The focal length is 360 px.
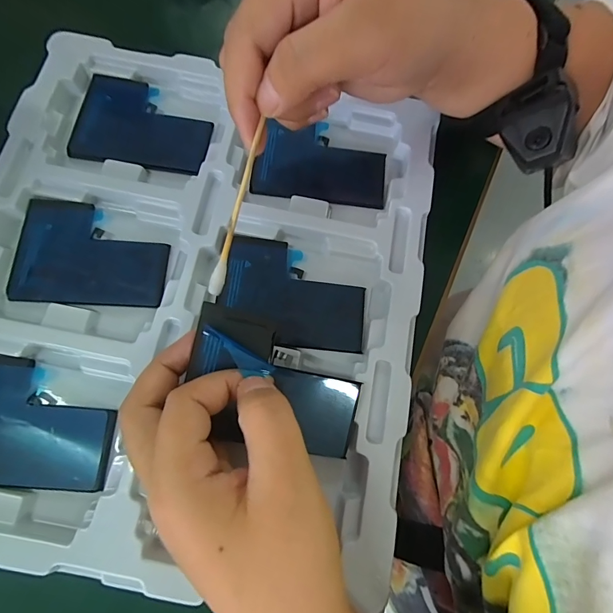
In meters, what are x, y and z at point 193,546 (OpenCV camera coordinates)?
(-0.039, 0.083, 0.126)

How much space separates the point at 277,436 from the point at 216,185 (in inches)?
6.77

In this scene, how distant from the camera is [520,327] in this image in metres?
0.17

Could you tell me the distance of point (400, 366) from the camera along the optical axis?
8.10 inches

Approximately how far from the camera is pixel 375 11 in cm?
14.0

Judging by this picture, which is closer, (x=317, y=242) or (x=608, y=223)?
(x=608, y=223)

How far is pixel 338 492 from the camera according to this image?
0.20 meters

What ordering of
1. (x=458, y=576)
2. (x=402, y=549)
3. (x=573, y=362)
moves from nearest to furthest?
(x=573, y=362) → (x=458, y=576) → (x=402, y=549)

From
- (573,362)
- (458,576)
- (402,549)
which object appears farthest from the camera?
(402,549)

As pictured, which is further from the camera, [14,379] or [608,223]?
[14,379]

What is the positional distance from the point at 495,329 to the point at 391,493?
0.10 m

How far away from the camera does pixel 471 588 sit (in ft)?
0.62

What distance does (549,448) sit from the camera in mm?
149

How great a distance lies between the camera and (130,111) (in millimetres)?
250

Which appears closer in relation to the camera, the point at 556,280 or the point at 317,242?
the point at 556,280

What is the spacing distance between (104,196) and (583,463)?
0.28m

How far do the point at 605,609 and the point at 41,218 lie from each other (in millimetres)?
317

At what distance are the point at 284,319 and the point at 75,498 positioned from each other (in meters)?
0.14

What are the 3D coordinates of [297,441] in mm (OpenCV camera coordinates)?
(-4, 53, 141)

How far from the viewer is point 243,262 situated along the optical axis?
0.737 feet

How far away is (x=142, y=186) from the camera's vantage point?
0.748ft

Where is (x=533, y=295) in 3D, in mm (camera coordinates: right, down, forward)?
(108, -5, 171)

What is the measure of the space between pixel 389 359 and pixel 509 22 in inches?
7.21
